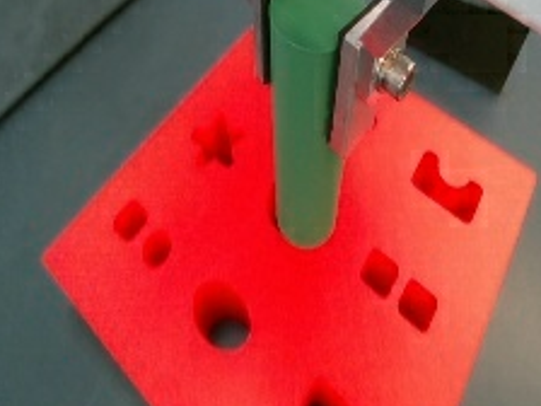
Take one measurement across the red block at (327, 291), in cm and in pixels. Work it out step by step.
True span ≈ 24.2 cm
Opposite edges: (89, 205), (480, 347)
Span in pixels = √((480 - 89)² + (347 - 205)²) = 416 px
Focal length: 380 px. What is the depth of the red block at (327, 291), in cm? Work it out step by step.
Distance = focal length · true span / span in pixels = 380 · 24.2 / 416 = 22.1 cm
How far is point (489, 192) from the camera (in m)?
0.244
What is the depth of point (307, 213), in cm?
17.3
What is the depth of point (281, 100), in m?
0.137
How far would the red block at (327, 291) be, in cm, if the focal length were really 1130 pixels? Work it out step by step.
Distance = focal length · true span / span in pixels = 1130 · 24.2 / 416 = 65.7 cm
